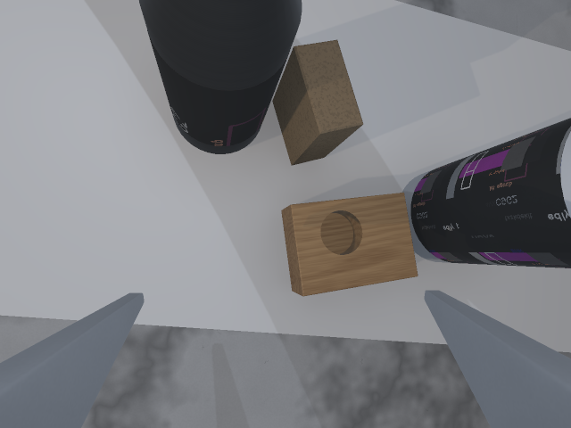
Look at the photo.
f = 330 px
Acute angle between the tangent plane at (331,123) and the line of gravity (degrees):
90
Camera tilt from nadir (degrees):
14
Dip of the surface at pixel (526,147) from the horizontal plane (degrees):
89
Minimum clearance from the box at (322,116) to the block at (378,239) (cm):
2.6
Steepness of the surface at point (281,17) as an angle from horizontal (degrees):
64
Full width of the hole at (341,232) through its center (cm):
2.3
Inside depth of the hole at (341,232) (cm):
1.2
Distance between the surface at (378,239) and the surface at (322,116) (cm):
7.4
